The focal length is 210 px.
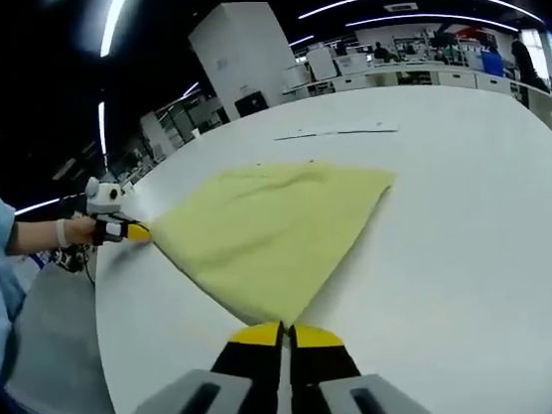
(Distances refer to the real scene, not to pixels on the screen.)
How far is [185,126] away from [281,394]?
600.5 cm

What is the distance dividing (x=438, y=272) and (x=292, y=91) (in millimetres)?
2679

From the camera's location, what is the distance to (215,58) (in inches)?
95.89

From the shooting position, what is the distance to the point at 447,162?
196 mm

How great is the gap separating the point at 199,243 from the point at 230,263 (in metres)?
0.070

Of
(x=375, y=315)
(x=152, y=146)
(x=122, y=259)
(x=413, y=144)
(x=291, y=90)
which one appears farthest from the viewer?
(x=152, y=146)

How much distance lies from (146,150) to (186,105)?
162.4cm

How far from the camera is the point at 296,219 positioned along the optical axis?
0.660ft

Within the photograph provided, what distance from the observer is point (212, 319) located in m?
0.158

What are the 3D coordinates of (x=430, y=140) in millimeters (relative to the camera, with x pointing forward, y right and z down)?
(251, 238, -110)

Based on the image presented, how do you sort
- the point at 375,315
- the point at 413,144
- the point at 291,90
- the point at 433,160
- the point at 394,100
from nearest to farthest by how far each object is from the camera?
1. the point at 375,315
2. the point at 433,160
3. the point at 413,144
4. the point at 394,100
5. the point at 291,90

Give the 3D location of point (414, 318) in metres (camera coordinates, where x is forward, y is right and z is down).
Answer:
(0.096, 0.087, 0.068)

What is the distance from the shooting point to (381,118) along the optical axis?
39.1 cm

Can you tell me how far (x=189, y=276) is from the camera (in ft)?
0.701

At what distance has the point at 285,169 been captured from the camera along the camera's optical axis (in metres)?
0.316

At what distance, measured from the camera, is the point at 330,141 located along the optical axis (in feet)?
1.237

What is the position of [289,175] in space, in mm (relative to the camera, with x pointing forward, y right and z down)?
(290, 19, -44)

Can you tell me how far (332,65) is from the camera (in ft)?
6.088

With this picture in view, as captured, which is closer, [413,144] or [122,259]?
[413,144]

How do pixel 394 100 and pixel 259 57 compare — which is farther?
pixel 259 57

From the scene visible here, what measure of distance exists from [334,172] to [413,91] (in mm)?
634

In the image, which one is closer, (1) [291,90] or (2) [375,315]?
(2) [375,315]

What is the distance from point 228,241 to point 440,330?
20.4 cm
